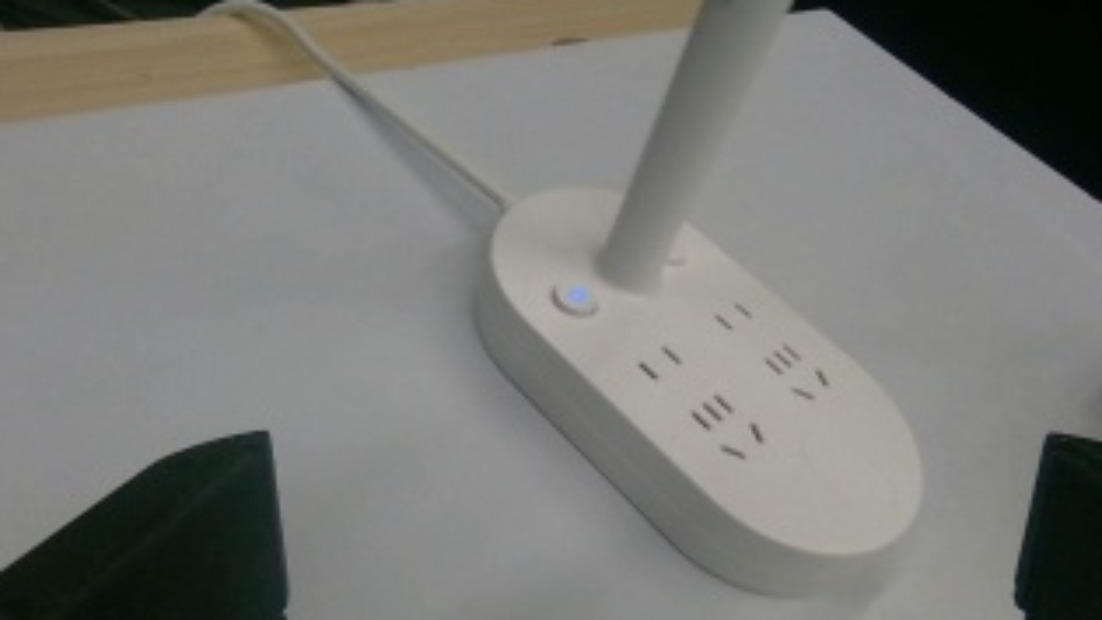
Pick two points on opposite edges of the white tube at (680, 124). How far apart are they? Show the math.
Actual size ≈ 2.0 cm
Opposite edges: (658, 114), (719, 143)
Apparent size = √((719 - 658)² + (143 - 114)²) = 68 px
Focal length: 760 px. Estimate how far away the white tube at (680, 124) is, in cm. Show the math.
Distance from the camera = focal length × actual size / apparent size = 760 × 2.0 / 68 = 22.4 cm
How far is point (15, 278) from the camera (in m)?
0.238
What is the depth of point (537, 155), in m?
0.362
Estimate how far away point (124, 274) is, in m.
0.250
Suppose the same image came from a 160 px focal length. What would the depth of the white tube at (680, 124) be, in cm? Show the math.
Distance from the camera = focal length × actual size / apparent size = 160 × 2.0 / 68 = 4.7 cm
